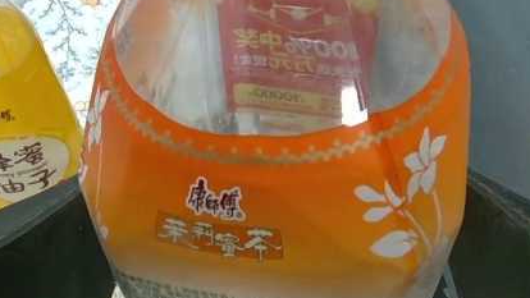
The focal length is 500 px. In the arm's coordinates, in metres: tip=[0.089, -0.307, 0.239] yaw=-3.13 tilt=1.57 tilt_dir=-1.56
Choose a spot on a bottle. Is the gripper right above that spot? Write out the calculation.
Bottle: at (3, 108)
Where the gripper would land: (286, 167)
Error right in the image ≈ -0.115 m
Error up in the image ≈ 0.055 m
Image right, in the arm's axes = (cos(yaw), sin(yaw)) = (cos(-3.13), sin(-3.13)) = (-1.000, -0.012)
Image up, in the arm's axes = (-sin(yaw), cos(yaw)) = (0.012, -1.000)
Move = error right × image right + error up × image up = -0.115 × (-1.000, -0.012) + 0.055 × (0.012, -1.000) = (0.116, -0.054) m
Target = tip + move = (0.089, -0.307) + (0.116, -0.054) = (0.205, -0.361) m
Length of the move = √(0.116² + (-0.054)²) = 0.128 m
Lined up (within 0.02 m)? 0.128 ≥ 0.02, so no
